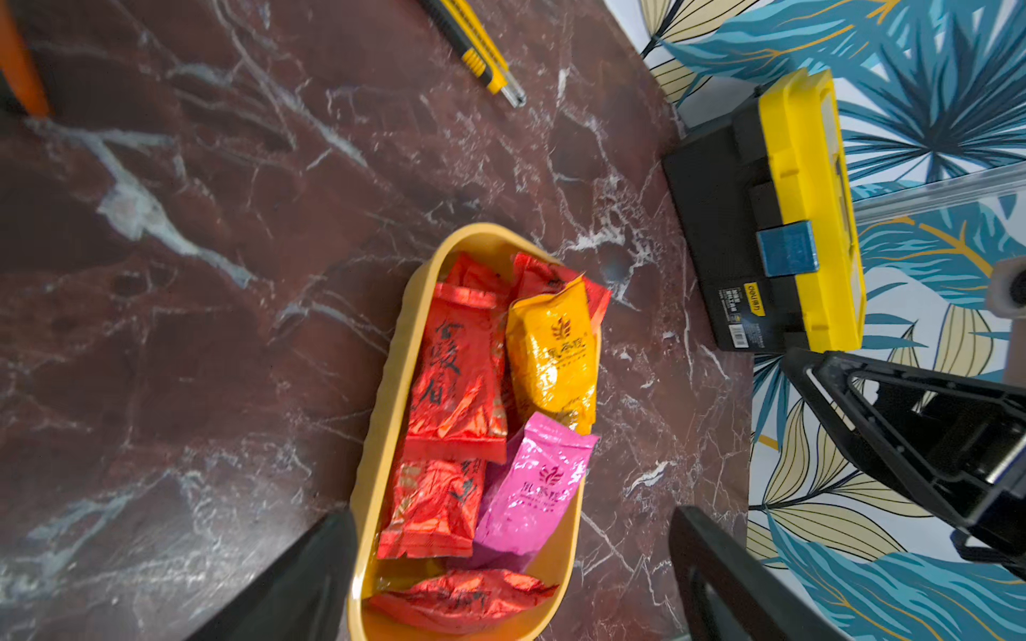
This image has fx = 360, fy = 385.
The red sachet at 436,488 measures 0.048 meters across.
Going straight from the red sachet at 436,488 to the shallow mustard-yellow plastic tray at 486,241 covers 0.146 meters.
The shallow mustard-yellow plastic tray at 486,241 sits 0.244 meters from the camera.
